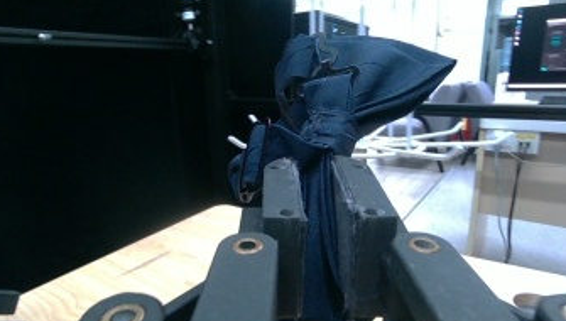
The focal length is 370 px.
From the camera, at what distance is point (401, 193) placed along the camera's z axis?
8.654 ft

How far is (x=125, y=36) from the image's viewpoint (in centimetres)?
127.2

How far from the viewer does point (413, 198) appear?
2.55 m

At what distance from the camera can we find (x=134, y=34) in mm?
1303

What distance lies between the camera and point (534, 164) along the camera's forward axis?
1.30 meters

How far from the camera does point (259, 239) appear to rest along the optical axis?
0.07 m

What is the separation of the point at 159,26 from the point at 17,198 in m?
0.76

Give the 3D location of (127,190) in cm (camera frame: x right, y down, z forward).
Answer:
(-55.4, 10.6, 130.8)

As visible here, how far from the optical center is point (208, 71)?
4.860 ft

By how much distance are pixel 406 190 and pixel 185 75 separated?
1.89 meters

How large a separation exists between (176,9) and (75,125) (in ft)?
1.92

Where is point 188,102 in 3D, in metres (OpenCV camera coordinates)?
(-0.381, -0.234, 1.488)

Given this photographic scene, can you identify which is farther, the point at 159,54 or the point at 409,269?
the point at 159,54

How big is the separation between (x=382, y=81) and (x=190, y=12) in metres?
1.45

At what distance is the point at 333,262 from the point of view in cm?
8.4

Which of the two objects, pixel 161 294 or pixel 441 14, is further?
pixel 441 14

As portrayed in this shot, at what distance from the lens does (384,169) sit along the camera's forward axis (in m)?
3.27

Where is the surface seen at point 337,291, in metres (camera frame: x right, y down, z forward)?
(0.013, 0.031, 0.085)

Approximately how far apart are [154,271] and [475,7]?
387.3 cm

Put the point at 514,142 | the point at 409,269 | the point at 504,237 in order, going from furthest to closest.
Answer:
the point at 504,237 → the point at 514,142 → the point at 409,269

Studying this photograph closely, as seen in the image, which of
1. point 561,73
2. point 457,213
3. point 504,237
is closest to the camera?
point 504,237

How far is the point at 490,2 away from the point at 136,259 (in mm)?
3958

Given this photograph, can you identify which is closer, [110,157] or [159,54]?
[110,157]
